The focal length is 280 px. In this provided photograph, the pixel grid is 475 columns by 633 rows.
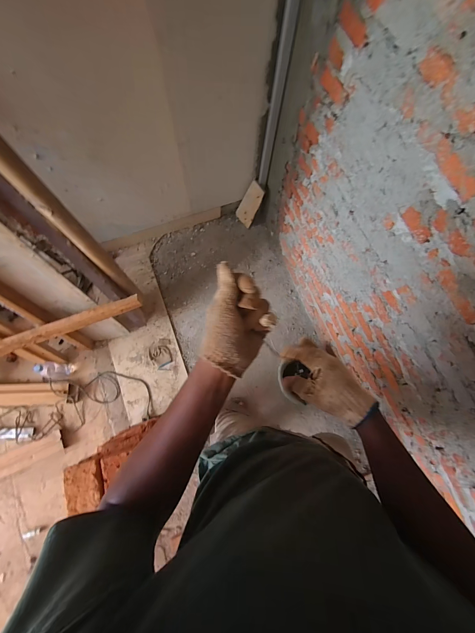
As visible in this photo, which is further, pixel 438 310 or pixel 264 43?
pixel 264 43

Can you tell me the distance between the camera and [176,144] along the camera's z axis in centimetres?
117.2

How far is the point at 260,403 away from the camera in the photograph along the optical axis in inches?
57.48

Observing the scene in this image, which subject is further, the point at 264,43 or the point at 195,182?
the point at 195,182

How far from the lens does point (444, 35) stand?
48.5 centimetres

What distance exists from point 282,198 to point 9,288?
47.92 inches

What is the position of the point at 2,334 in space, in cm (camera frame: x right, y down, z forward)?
(-104.2, 8.0, 122.2)

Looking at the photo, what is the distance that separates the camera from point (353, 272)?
40.62 inches

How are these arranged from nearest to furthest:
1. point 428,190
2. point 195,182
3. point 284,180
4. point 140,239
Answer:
1. point 428,190
2. point 284,180
3. point 195,182
4. point 140,239

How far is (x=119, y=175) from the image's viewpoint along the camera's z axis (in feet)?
4.015

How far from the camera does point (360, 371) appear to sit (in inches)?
49.22

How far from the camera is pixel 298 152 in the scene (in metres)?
1.073

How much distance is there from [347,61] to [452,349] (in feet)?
2.605

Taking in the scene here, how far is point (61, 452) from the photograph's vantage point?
134.3 centimetres

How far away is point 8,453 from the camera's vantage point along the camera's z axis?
135.1cm

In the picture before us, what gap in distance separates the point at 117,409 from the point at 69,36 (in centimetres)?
144.5

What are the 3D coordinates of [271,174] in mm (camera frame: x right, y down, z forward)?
(170, -713, 1383)

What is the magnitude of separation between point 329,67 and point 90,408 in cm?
168.4

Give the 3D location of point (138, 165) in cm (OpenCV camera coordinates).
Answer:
(-43.6, -66.9, 121.5)

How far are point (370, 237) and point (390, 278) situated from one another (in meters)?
0.145

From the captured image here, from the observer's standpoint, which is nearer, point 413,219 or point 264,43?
point 413,219

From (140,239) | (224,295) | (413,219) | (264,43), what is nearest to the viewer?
(224,295)

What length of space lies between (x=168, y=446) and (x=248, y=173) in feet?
4.654
